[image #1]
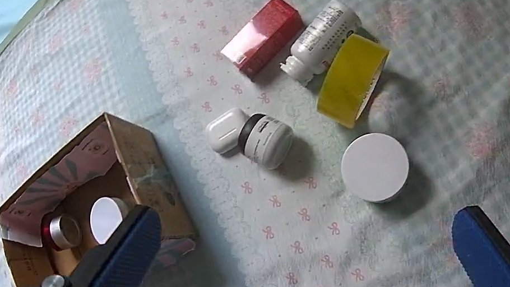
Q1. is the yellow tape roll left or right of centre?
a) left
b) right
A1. b) right

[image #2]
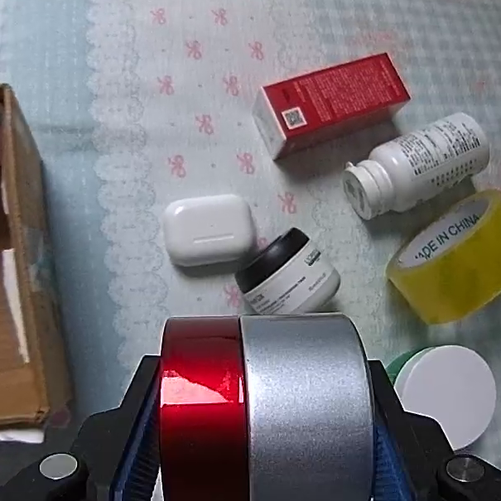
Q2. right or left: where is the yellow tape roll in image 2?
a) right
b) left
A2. a) right

